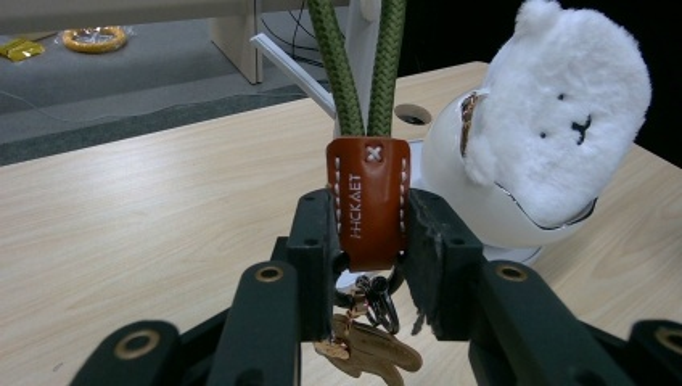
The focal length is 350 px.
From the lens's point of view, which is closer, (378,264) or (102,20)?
(378,264)

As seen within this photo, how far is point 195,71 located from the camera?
161.9 cm

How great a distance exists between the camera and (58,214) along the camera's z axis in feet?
0.888

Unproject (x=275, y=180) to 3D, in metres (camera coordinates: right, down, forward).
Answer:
(-0.059, -0.010, 0.326)

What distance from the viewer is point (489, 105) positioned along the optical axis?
210 millimetres

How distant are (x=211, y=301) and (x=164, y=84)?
5.062ft

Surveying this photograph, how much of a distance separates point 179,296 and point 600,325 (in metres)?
0.310

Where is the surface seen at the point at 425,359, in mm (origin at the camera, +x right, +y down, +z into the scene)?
(56, 109, 225)

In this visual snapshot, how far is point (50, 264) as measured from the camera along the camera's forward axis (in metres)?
0.241

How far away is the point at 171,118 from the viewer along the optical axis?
1.353 meters

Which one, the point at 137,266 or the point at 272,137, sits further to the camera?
the point at 272,137

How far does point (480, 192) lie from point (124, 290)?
9.71 inches

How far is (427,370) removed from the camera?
22.0 cm

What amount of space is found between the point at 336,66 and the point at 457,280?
0.193ft

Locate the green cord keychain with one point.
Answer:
(364, 161)

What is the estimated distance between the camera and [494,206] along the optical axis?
0.742ft

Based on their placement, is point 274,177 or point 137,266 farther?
point 274,177

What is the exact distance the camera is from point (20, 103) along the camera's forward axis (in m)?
1.286
